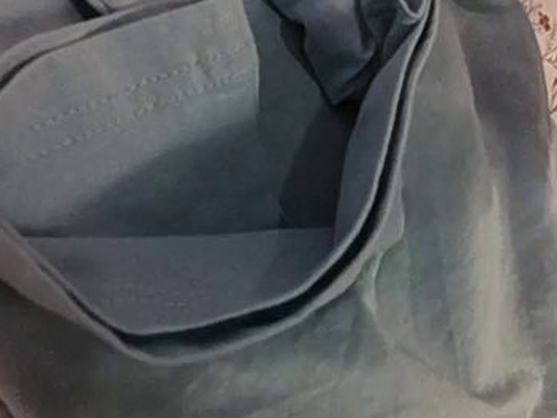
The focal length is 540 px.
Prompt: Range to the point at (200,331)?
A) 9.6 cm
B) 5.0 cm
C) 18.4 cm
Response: A

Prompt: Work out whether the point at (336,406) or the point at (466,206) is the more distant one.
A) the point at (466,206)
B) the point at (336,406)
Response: A

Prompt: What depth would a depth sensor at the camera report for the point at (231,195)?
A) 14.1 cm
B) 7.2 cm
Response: A

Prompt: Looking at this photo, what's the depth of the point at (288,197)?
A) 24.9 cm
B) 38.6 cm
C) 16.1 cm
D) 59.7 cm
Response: C

